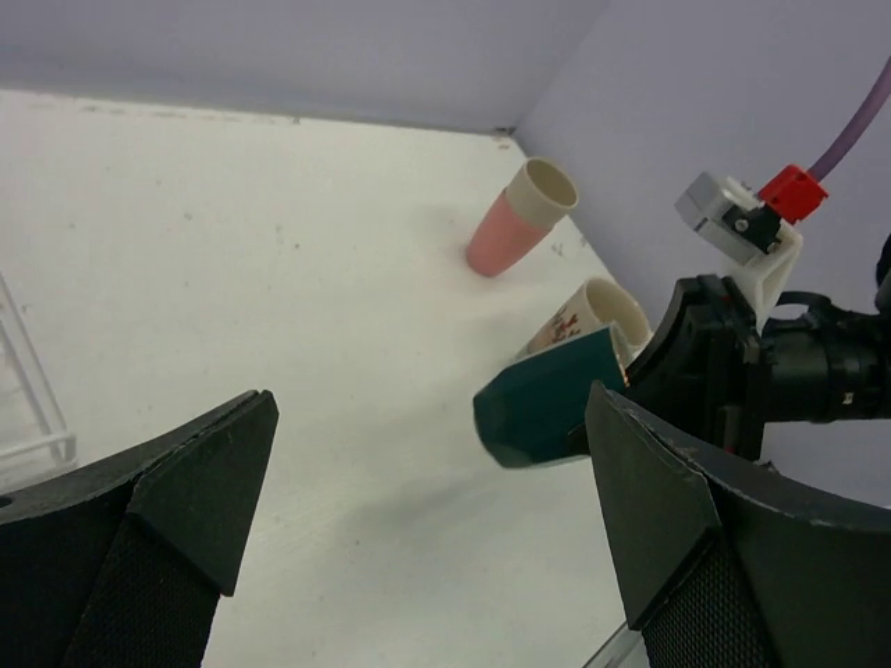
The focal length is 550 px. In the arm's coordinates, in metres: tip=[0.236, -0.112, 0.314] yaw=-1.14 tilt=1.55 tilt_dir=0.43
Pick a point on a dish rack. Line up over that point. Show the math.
Dish rack: pixel (38, 437)
Going straight down, the gripper lands at: (207, 643)
Offset right in the picture ≈ -0.142 m
Offset up in the picture ≈ 0.109 m
Picture right, in the arm's axes = (cos(yaw), sin(yaw)) = (cos(-1.14), sin(-1.14)) = (0.418, -0.909)
Picture up, in the arm's axes = (-sin(yaw), cos(yaw)) = (0.909, 0.418)
Move = offset right × picture right + offset up × picture up = -0.142 × (0.418, -0.909) + 0.109 × (0.909, 0.418) = (0.040, 0.175) m
New position = tip + move = (0.236, -0.112) + (0.040, 0.175) = (0.276, 0.063) m
Distance to move = √(0.040² + 0.175²) = 0.180 m
Lined up before moving (within 0.02 m)? 0.180 ≥ 0.02, so no
